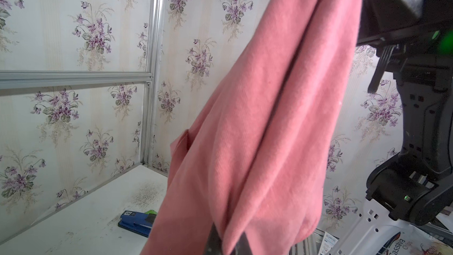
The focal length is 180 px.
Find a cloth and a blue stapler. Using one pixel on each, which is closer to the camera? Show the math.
Cloth: pixel (266, 124), depth ≈ 7.5 cm
Blue stapler: pixel (136, 219), depth ≈ 54.2 cm
Comparison: 7.5 < 54.2
Answer: cloth
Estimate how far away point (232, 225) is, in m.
0.073
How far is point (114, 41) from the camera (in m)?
0.613
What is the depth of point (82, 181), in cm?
64.5
